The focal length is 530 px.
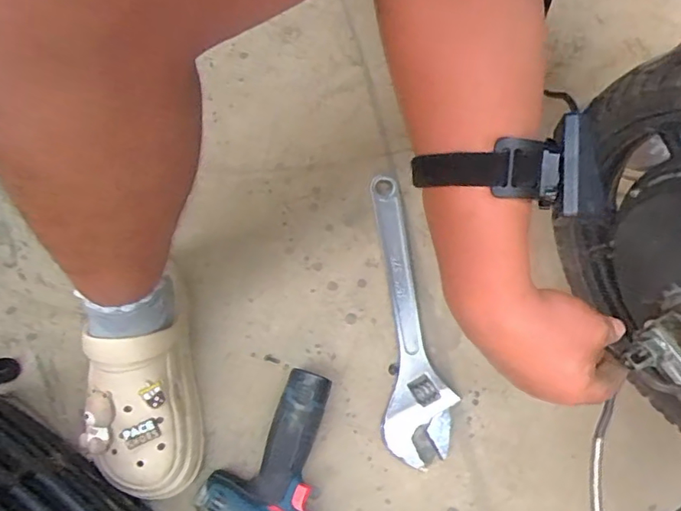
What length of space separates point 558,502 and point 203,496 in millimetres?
393

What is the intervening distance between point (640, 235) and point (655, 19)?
527 millimetres

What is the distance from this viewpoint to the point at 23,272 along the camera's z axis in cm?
64.3

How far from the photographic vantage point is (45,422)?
0.568m

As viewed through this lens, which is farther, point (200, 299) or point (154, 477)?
point (200, 299)

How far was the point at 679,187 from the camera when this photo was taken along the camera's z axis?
402mm

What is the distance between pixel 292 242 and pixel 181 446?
0.880 ft

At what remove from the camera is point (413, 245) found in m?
0.670

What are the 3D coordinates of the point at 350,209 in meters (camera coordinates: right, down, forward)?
(0.012, -0.060, 0.688)

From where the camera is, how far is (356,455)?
603mm

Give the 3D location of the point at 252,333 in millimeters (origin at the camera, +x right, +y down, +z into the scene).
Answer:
(-105, 94, 631)

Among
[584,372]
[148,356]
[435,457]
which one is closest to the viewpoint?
[584,372]

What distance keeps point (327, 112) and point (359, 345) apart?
316mm

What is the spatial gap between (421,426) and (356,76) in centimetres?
47.3

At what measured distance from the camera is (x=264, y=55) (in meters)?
0.754

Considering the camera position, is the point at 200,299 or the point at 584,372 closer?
the point at 584,372

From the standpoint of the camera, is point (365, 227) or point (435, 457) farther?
point (365, 227)

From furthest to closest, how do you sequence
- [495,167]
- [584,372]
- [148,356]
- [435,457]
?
1. [435,457]
2. [148,356]
3. [584,372]
4. [495,167]

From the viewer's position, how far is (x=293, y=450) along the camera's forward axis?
0.560 m

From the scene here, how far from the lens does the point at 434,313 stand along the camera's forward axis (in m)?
0.652

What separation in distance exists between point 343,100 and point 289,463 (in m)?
0.468

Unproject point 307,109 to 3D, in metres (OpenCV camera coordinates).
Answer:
(-0.046, -0.200, 0.725)

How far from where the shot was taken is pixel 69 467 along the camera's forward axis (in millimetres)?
526
